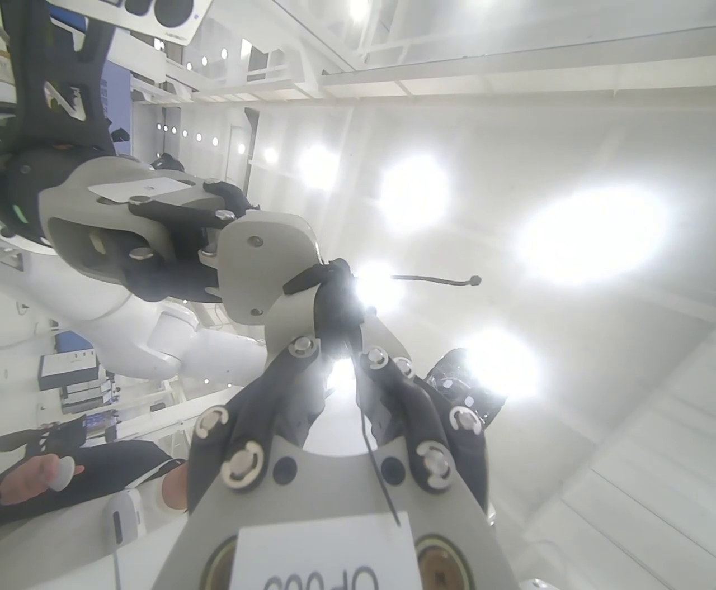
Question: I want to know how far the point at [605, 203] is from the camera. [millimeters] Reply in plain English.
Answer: The point at [605, 203] sits 3510 mm from the camera.

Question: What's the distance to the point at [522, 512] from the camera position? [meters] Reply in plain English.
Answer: The estimated depth of the point at [522, 512] from the camera is 4.585 m.

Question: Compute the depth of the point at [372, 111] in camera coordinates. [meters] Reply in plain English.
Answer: From where the picture was taken, the point at [372, 111] is about 4.558 m away.

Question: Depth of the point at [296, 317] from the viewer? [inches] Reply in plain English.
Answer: From the lens, the point at [296, 317] is about 4.1 in away.

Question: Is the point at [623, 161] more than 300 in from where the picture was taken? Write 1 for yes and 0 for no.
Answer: 0

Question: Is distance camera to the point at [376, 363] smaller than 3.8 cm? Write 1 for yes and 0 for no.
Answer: 0

